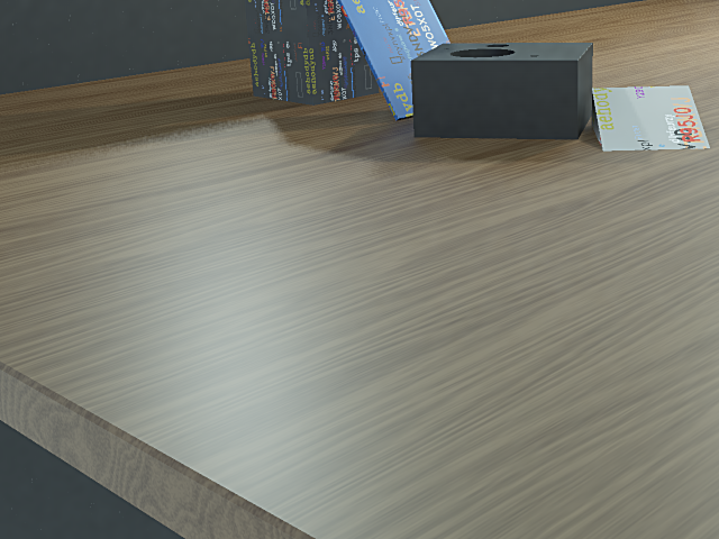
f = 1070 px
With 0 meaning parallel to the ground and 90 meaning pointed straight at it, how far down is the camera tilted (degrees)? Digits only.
18
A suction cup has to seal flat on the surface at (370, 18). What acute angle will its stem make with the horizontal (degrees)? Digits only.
34
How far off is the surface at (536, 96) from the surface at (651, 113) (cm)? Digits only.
9.0
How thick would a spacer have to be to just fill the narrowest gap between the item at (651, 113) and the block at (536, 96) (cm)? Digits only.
0.4
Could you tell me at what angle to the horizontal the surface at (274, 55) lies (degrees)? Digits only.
90
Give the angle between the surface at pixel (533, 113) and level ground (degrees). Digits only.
90
